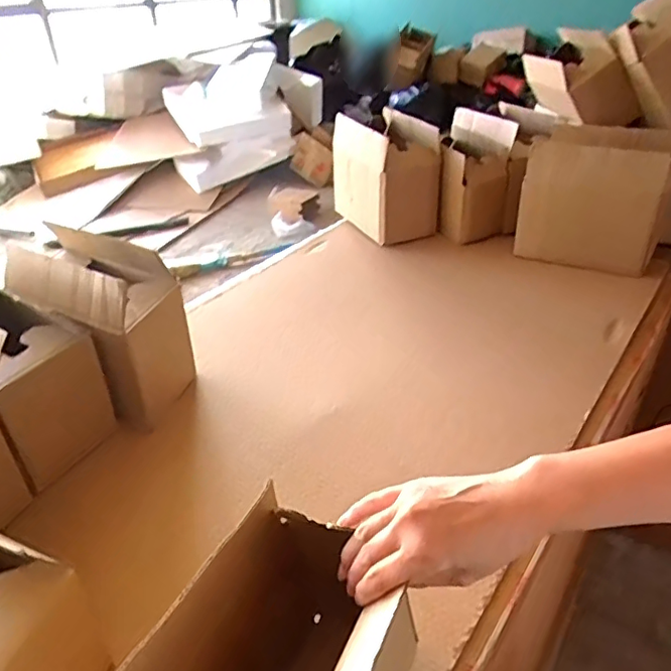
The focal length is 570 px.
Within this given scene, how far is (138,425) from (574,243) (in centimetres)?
107.1

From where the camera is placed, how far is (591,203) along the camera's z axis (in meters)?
1.174

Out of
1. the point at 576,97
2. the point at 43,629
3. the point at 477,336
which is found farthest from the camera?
the point at 576,97

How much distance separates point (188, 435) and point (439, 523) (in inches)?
19.05

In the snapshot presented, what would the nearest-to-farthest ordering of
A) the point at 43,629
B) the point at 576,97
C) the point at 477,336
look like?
the point at 43,629
the point at 477,336
the point at 576,97

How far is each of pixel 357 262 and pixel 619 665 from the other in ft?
3.364

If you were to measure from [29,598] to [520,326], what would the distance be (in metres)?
0.848

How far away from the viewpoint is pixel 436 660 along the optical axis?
1.636 ft

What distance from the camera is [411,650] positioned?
48.9 cm

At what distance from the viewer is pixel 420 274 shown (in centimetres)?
116.5

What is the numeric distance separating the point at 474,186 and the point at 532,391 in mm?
431

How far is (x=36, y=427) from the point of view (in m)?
0.746

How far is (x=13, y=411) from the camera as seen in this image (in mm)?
734

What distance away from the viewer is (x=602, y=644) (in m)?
1.222

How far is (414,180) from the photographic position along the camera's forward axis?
114.2cm

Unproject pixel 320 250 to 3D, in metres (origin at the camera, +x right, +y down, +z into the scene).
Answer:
(-0.031, -0.183, 1.214)

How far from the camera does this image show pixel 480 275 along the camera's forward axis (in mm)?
1115

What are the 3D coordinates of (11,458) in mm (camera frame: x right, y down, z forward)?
(-355, 135, 620)

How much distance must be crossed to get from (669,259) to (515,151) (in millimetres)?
366

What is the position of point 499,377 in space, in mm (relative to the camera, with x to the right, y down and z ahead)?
(306, 78, 1056)

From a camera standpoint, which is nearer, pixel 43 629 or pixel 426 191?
pixel 43 629

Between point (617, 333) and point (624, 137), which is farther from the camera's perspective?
point (624, 137)
